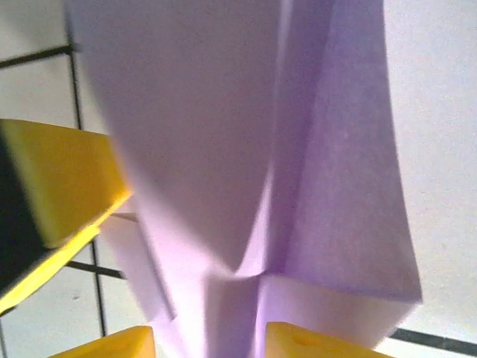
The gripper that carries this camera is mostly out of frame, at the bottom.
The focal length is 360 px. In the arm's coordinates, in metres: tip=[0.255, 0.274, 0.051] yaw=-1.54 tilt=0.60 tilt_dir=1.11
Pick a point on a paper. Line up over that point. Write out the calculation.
Paper: at (245, 102)
Where the gripper would land: (267, 288)
Gap right in the image ≈ -0.007 m
Gap up in the image ≈ 0.064 m
Image right, in the arm's axes = (cos(yaw), sin(yaw)) = (cos(-1.54), sin(-1.54)) = (0.031, -1.000)
Image up, in the arm's axes = (-sin(yaw), cos(yaw)) = (1.000, 0.031)
Move = gap right × image right + gap up × image up = -0.007 × (0.031, -1.000) + 0.064 × (1.000, 0.031) = (0.064, 0.009) m
Goal = tip + move = (0.255, 0.274) + (0.064, 0.009) = (0.319, 0.283) m
Length of the move = √(0.064² + 0.009²) = 0.065 m
Already lined up (within 0.02 m)? 0.065 ≥ 0.02, so no
